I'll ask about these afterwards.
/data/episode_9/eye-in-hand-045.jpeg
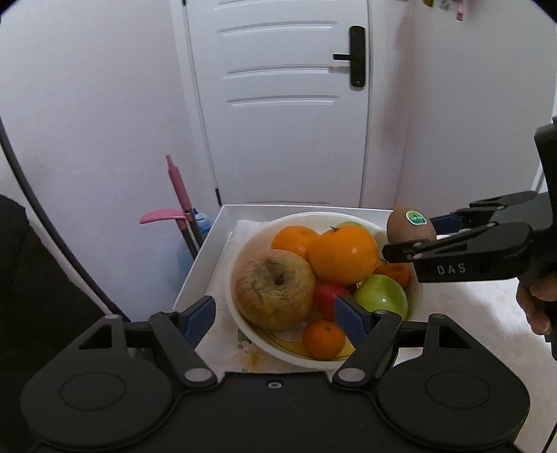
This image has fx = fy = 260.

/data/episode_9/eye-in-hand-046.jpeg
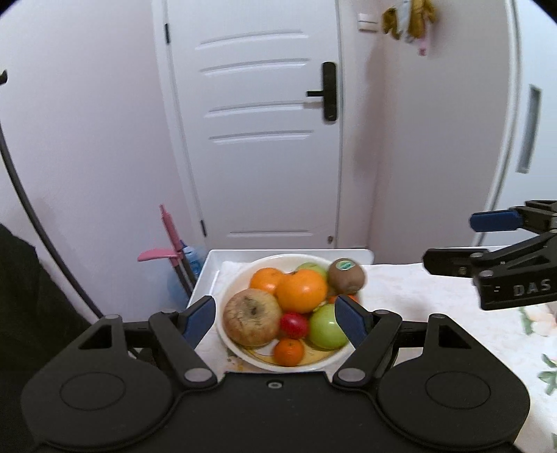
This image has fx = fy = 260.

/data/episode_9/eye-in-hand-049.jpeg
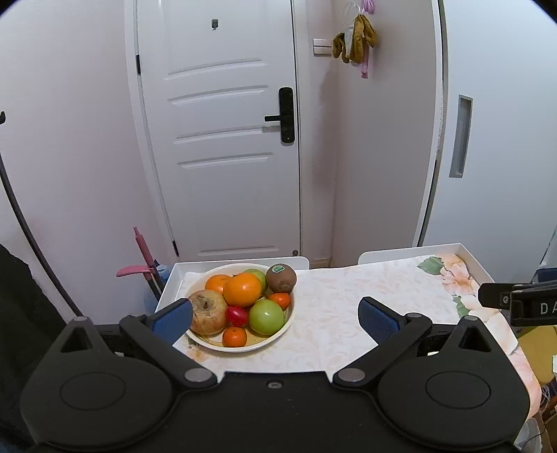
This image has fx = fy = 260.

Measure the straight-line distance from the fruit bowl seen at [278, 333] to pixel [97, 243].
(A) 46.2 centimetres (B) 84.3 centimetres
B
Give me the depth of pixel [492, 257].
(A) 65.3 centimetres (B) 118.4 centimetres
A
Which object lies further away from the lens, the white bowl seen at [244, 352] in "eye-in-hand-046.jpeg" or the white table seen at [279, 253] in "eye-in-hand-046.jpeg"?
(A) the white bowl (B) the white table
B
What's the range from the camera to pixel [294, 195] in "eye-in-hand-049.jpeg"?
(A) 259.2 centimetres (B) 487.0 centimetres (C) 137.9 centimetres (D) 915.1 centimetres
C
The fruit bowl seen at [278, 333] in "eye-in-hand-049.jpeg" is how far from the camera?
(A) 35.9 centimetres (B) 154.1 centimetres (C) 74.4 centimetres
A
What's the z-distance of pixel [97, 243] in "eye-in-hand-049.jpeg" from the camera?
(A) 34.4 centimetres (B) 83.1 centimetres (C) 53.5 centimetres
B
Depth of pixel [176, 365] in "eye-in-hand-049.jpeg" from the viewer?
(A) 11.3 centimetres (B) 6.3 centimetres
B
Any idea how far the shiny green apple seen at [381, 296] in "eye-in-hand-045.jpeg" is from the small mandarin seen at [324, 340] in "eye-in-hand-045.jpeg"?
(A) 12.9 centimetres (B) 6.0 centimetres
B
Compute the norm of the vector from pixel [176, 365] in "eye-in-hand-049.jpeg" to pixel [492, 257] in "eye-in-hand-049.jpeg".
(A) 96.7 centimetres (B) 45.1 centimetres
A
